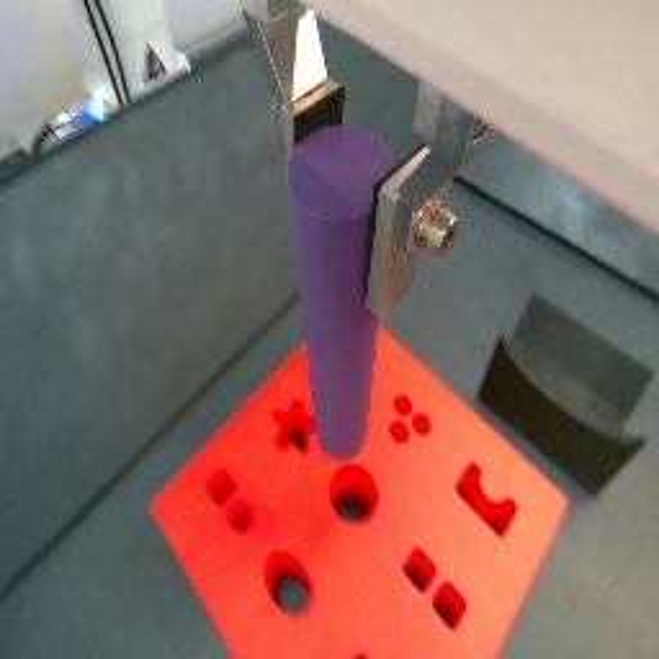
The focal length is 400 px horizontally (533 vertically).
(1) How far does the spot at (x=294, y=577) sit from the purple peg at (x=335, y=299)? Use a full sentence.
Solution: The 3D distance between the purple peg at (x=335, y=299) and the spot at (x=294, y=577) comes to 24.2 cm.
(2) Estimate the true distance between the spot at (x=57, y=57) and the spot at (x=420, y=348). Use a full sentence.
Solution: The straight-line distance between the spot at (x=57, y=57) and the spot at (x=420, y=348) is 74.5 cm.
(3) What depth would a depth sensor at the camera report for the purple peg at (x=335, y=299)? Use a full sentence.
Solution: The distance between the lens and the purple peg at (x=335, y=299) is 14.4 cm.
